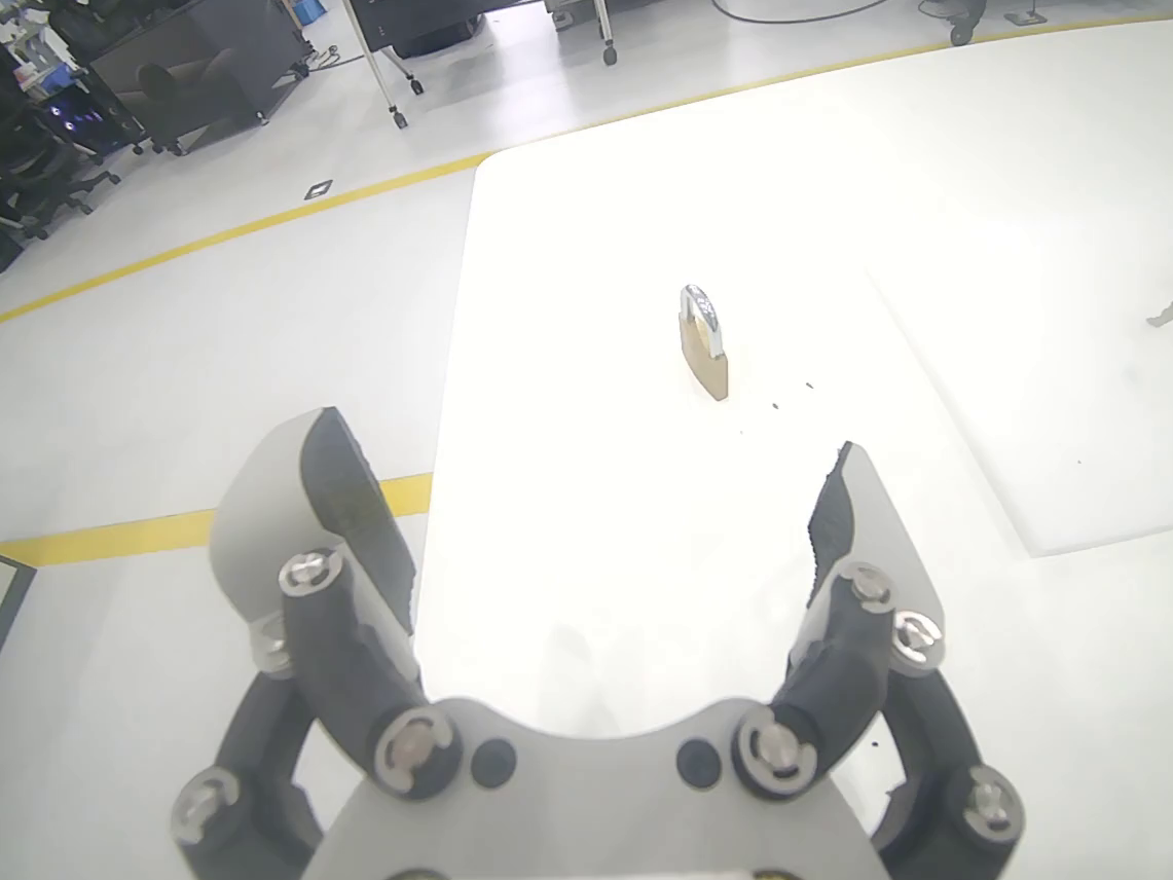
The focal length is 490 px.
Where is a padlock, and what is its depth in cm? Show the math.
Position in the image: (705, 340)
Edge pixels: (690, 285), (713, 398)
Span in pixels = sqrt((713 - 690)^2 + (398 - 285)^2) = 115 px
True span: about 6.4 cm
Distance from the camera = focal length * true span / span in pixels = 490 * 6.4 / 115 = 27.3 cm
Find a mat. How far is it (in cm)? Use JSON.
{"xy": [1097, 418], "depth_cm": 22.7}
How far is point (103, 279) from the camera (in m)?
2.266
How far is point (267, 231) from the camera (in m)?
2.085
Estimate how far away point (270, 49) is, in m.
3.094
